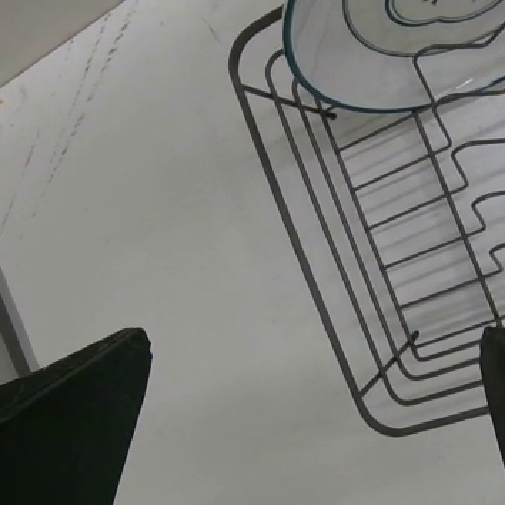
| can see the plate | Y |
